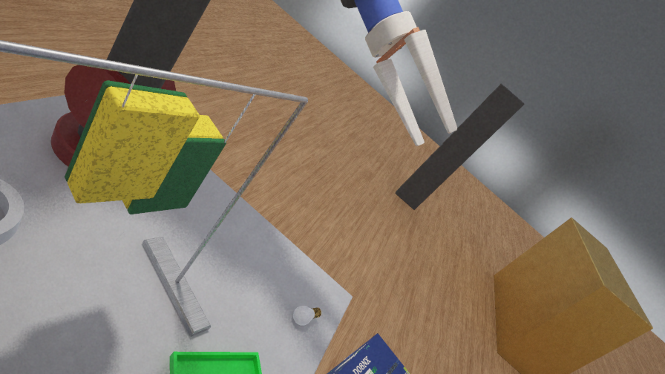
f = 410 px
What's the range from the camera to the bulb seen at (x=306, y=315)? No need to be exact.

26 inches.

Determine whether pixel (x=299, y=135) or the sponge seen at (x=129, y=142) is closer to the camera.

The sponge seen at (x=129, y=142).

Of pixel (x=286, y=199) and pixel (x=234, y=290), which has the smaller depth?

Pixel (x=234, y=290).

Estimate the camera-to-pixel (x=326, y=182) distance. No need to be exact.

102 inches.

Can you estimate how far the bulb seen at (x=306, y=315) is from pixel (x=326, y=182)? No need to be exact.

77 inches.

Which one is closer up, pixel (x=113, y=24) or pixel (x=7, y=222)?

Pixel (x=7, y=222).

